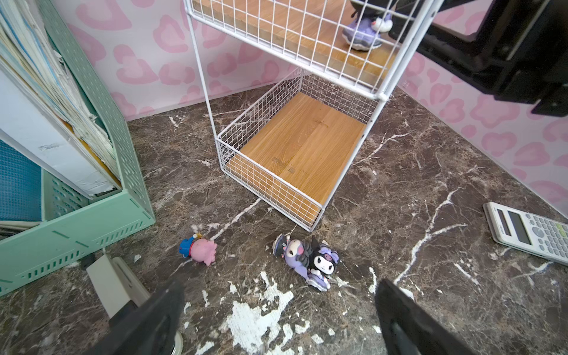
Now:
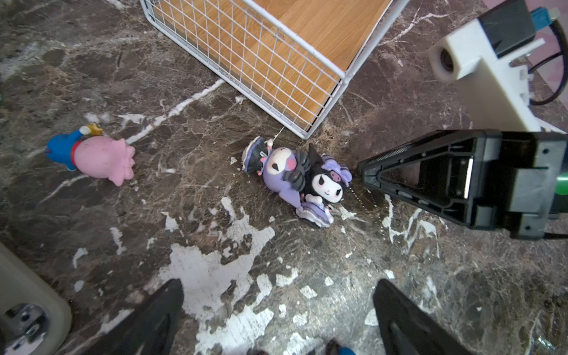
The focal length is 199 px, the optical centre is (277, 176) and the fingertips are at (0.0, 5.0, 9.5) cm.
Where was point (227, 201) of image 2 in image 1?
[264, 274]
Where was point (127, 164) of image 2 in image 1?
[213, 253]
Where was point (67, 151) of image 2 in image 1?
[187, 248]
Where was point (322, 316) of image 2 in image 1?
out of view
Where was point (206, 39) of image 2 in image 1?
[249, 179]
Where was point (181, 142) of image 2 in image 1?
[238, 238]
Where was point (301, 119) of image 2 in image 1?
[306, 221]
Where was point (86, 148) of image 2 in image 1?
[197, 246]
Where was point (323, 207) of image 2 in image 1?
[322, 277]
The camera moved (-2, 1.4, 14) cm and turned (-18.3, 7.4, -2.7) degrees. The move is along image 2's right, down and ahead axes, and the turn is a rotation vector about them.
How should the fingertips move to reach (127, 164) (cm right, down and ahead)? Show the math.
In image 1: (213, 253)
Lens distortion: small
Without the rotation = (213, 253) rotated by (18.3, -7.4, 2.7) degrees = (186, 184)
Shift in x = 186 - 127 = 59 px
Pixels from centre = 186 - 277 = -91 px
Depth = (focal length · move right - pixels from centre · move ahead) / shift = (199 · (-2) - (-91) · 14) / 59 = (-398 - (-1274)) / 59 = 876 / 59 = 14.8 cm
Right of the camera = (x - centre x) · depth / focal length = (127 - 277) · 14.8 / 199 = -11.2 cm
Down from the camera = (y - centre y) · depth / focal length = (164 - 176) · 14.8 / 199 = -0.9 cm
From the fingertips = (right, down, depth) - fingertips = (-11.2, -0.9, 14.8) - (0.0, 5.0, 9.5) = (-11.2, -5.9, 5.3) cm
Between the fingers? no
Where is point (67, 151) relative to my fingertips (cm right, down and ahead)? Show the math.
In image 1: (187, 248)
Lens distortion: small
Without the rotation = (187, 248) rotated by (18.3, -7.4, 2.7) degrees = (158, 179)
Shift in x = 158 - 67 = 91 px
Pixels from centre = 158 - 277 = -119 px
Depth = (focal length · move right - pixels from centre · move ahead) / shift = (199 · (-2) - (-119) · 14) / 91 = (-398 - (-1666)) / 91 = 1268 / 91 = 13.9 cm
Right of the camera ≈ -14.7 cm
Down from the camera ≈ -1.6 cm
From the fingertips = (right, down, depth) - fingertips = (-14.7, -1.6, 13.9) - (0.0, 5.0, 9.5) = (-14.7, -6.6, 4.4) cm
Between the fingers? no
